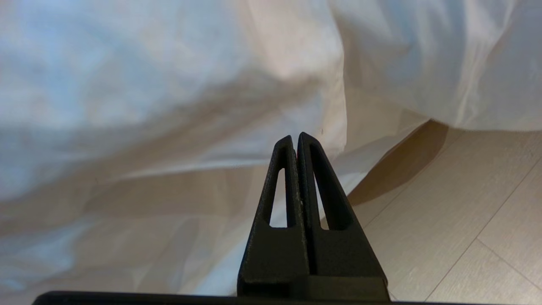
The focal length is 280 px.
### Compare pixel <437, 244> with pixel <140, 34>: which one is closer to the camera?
Pixel <140, 34>

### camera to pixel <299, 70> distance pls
Approx. 132 mm

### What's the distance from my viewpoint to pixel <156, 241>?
Approx. 245 mm

